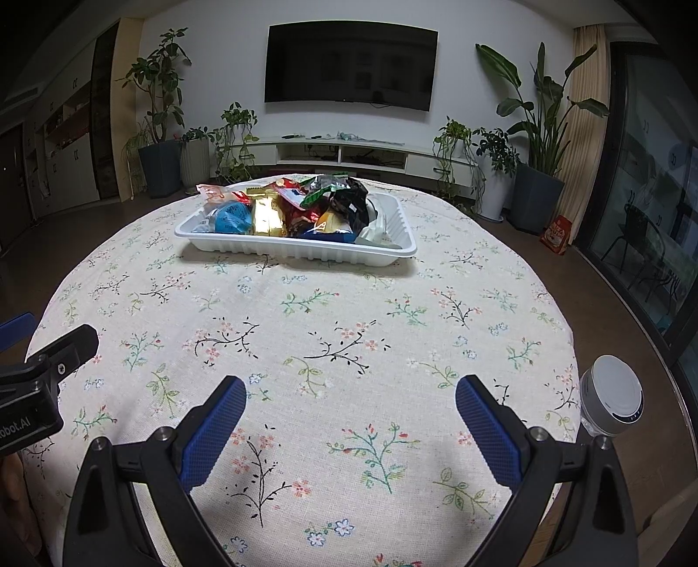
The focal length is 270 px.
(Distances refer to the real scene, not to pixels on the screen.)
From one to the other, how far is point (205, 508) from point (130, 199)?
3.09 m

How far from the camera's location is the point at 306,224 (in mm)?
287

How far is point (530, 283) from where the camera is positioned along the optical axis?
0.30 metres

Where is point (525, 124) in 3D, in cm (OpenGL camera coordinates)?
(140.7, 143.8, -143.4)

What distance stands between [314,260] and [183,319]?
5.87 inches

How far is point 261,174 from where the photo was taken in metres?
1.92

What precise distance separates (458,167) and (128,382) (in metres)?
2.12

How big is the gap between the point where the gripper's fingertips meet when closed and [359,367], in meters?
0.06

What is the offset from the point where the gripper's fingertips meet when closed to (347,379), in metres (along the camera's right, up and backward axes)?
(-0.003, -0.014, -0.045)

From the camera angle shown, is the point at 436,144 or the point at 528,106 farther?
the point at 436,144

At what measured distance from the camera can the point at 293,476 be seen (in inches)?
4.76

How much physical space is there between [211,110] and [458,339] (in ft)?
8.41

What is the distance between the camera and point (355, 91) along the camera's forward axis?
163.5 cm

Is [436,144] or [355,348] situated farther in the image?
[436,144]

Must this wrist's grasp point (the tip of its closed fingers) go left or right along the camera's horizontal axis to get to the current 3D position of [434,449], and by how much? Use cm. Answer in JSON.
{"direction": "right", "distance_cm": 4.9}

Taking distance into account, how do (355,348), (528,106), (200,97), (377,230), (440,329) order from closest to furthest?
(355,348) < (440,329) < (377,230) < (528,106) < (200,97)

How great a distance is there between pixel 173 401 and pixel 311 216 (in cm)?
24.0

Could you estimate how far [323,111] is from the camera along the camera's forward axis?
1.77m

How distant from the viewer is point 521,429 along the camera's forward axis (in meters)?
0.07

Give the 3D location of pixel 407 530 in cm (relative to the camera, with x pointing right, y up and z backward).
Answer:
(3.0, -11.7, -10.0)

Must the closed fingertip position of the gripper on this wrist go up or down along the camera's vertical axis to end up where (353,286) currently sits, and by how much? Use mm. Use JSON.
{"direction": "up", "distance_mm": 53}

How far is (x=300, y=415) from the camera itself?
0.495 ft

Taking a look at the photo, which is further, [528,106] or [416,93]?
[416,93]

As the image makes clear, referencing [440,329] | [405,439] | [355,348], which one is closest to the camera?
[405,439]

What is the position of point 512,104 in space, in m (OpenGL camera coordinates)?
(1.074, 1.319, -1.156)

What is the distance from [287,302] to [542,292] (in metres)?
0.31

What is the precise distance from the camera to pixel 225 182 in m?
1.82
